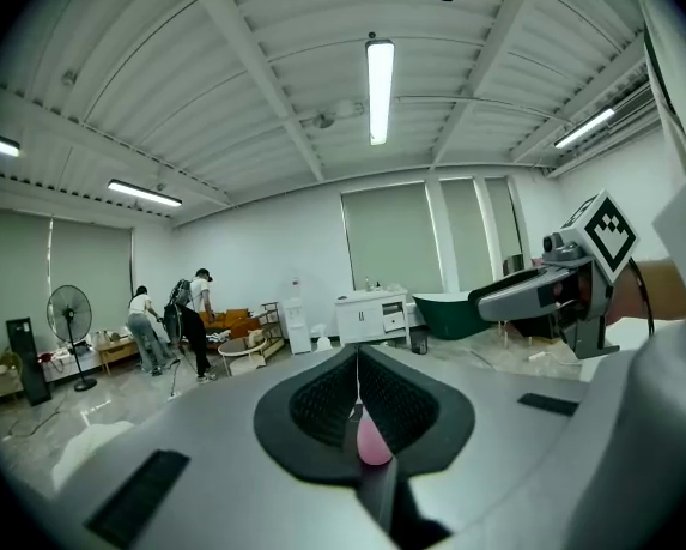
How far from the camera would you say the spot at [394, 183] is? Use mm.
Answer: Approximately 2896 mm.
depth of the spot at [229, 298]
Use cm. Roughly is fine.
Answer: Approximately 324 cm.
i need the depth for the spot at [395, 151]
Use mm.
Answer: Approximately 2361 mm.
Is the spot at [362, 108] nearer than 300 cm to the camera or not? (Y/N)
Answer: Y.
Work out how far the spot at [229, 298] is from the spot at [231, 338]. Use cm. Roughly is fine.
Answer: Approximately 97 cm.
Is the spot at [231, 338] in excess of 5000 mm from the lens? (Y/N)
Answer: N.
